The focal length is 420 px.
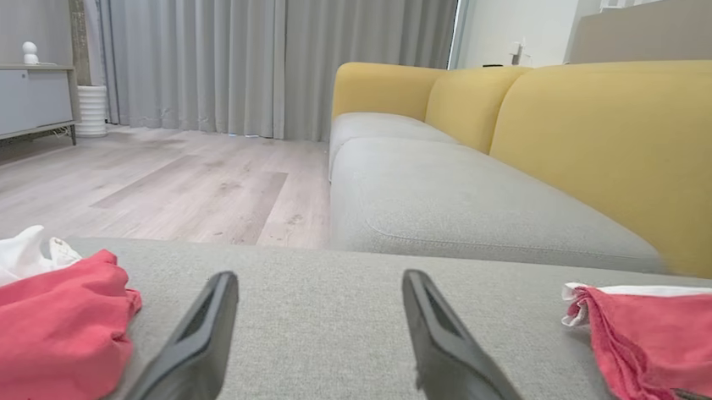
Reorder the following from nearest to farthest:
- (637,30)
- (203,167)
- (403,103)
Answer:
(637,30) < (203,167) < (403,103)

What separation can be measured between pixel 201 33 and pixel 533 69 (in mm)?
2820

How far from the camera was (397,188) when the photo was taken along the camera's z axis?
898mm

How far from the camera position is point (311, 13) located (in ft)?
11.634

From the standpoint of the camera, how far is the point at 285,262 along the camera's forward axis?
17.17 inches

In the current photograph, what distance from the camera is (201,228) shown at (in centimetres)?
149.2

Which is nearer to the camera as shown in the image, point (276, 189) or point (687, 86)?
point (687, 86)

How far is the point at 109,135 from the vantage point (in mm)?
3117

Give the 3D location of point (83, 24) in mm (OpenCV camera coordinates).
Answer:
(-1897, -1230, 2834)

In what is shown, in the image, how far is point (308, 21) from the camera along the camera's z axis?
11.680ft

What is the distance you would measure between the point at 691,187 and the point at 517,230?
340 mm

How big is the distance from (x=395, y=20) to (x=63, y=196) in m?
2.875

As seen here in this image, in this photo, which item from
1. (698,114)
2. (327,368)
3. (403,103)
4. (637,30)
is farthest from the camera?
(403,103)

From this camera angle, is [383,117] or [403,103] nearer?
[383,117]

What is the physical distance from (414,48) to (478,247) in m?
3.271

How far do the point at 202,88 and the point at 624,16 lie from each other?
10.002ft

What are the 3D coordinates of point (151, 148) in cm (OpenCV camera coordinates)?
(-140.7, -35.9, 278.1)

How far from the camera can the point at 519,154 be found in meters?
1.501

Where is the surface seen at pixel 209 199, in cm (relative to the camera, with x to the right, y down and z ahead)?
(-66.8, -0.5, 185.0)

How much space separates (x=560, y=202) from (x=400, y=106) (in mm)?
2065

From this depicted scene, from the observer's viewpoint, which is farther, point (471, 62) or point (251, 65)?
point (251, 65)

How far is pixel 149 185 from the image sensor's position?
6.443ft

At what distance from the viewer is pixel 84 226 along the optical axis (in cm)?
140.8
